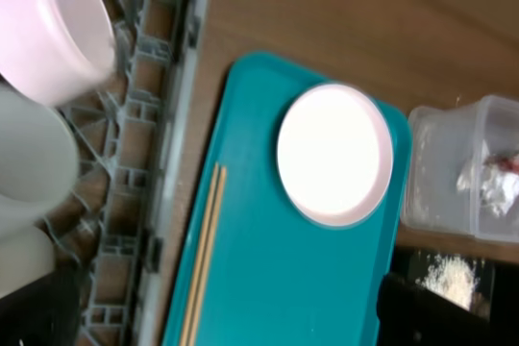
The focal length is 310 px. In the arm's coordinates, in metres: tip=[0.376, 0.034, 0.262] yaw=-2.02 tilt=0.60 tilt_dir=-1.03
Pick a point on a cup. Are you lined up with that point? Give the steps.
Cup: at (1, 159)
Spot straight below the gripper: (154, 222)
Offset right in the image ~ -0.102 m
Offset up in the image ~ 0.046 m
Image right, in the arm's axes = (cos(yaw), sin(yaw)) = (cos(-2.02), sin(-2.02)) = (-0.434, -0.901)
Image up, in the arm's axes = (-sin(yaw), cos(yaw)) = (0.901, -0.434)
Move = offset right * image right + offset up * image up = -0.102 * (-0.434, -0.901) + 0.046 * (0.901, -0.434) = (0.086, 0.072) m
New position = tip + move = (0.376, 0.034) + (0.086, 0.072) = (0.462, 0.106) m
Length of the move = sqrt(0.086**2 + 0.072**2) = 0.112 m
Lined up (within 0.02 m)? 0.112 >= 0.02, so no
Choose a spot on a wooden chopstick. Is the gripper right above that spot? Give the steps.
Wooden chopstick: at (204, 232)
Spot straight below the gripper: (154, 222)
Offset right in the image ~ 0.069 m
Offset up in the image ~ -0.025 m
Image right, in the arm's axes = (cos(yaw), sin(yaw)) = (cos(-2.02), sin(-2.02)) = (-0.434, -0.901)
Image up, in the arm's axes = (-sin(yaw), cos(yaw)) = (0.901, -0.434)
Move = offset right * image right + offset up * image up = 0.069 * (-0.434, -0.901) + (-0.025) * (0.901, -0.434) = (-0.052, -0.051) m
New position = tip + move = (0.376, 0.034) + (-0.052, -0.051) = (0.324, -0.017) m
Length of the move = sqrt((-0.052)**2 + (-0.051)**2) = 0.073 m
Lined up (within 0.02 m)? 0.073 >= 0.02, so no
